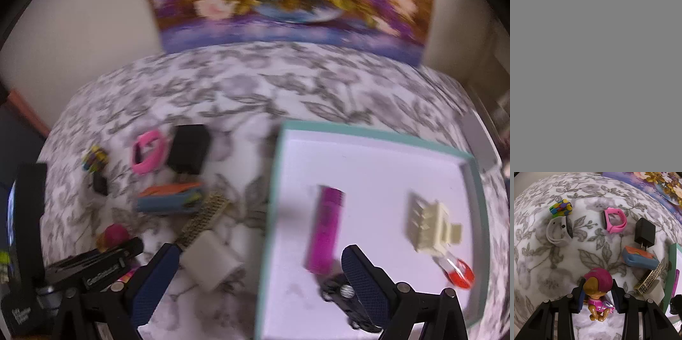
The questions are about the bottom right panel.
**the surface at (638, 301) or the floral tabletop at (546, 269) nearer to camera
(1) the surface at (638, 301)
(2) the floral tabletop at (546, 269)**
1

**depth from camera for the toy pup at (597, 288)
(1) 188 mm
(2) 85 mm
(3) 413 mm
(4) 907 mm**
2

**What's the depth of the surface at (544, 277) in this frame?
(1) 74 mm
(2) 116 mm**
2

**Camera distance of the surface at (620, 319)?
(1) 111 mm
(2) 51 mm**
1

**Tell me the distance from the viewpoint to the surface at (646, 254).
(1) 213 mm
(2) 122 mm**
2

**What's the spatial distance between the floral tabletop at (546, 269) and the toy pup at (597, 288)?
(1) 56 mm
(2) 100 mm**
2

